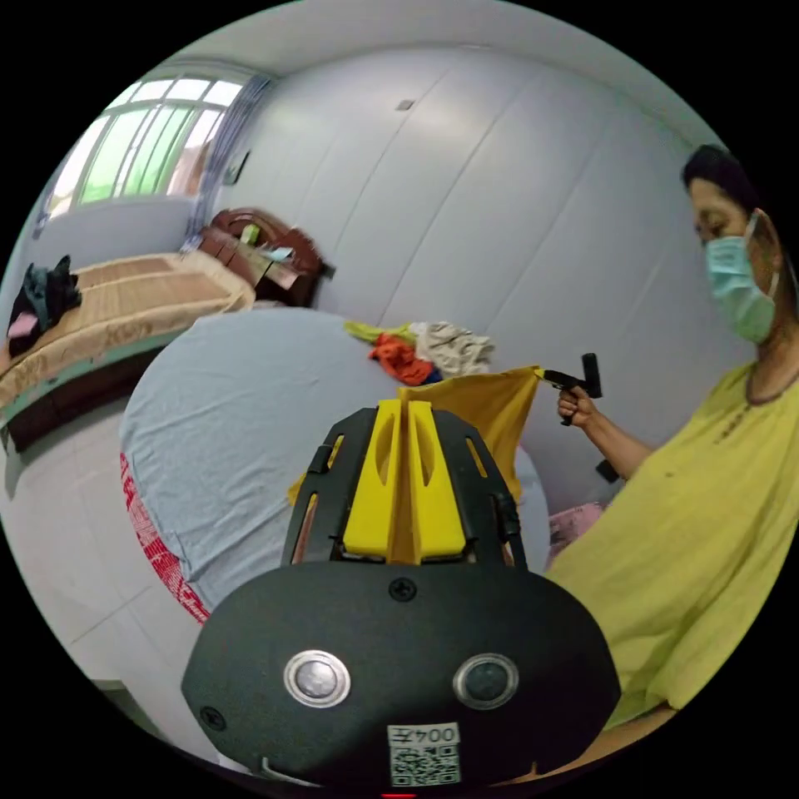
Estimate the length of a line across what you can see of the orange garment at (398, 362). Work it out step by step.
Physical size ≈ 16.1 cm
Endpoints: (388, 374), (412, 347)
Apparent size = √((412 - 388)² + (374 - 347)²) = 36 px
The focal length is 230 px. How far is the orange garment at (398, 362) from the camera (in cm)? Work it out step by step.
Distance from the camera = focal length · physical size / apparent size = 230 · 16.1 / 36 = 102.9 cm
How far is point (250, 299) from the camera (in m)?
1.550
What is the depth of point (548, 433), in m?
1.367
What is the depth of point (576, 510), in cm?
123.9
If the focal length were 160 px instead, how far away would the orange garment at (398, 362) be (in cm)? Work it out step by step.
Distance from the camera = focal length · physical size / apparent size = 160 · 16.1 / 36 = 71.6 cm
